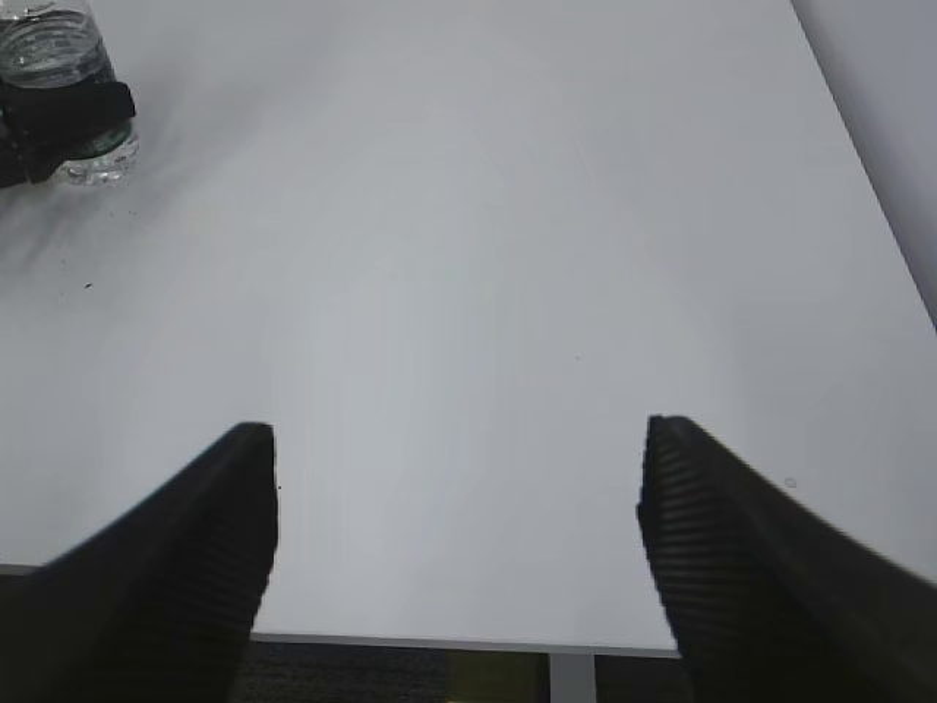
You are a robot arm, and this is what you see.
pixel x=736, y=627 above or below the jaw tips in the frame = Below
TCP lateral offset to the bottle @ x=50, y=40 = Left: 221 millimetres
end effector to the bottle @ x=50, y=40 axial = 333 millimetres
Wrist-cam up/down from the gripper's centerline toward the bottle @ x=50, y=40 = Up
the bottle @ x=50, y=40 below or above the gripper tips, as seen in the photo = Above
